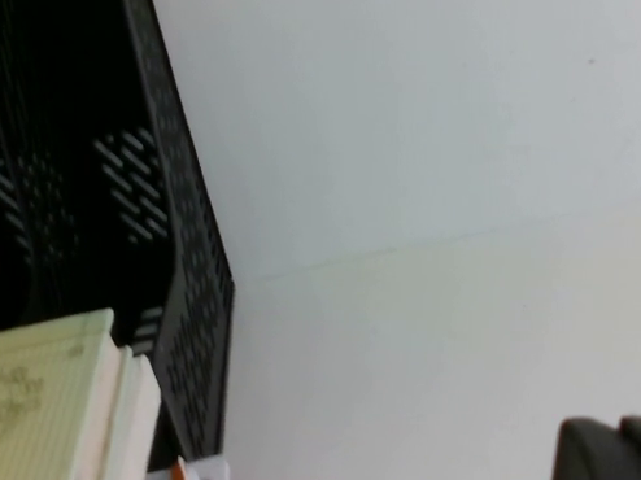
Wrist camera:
Question: Would pixel <14, 422> be farther from the viewpoint than pixel <474, 466>? True or false?
Answer: False.

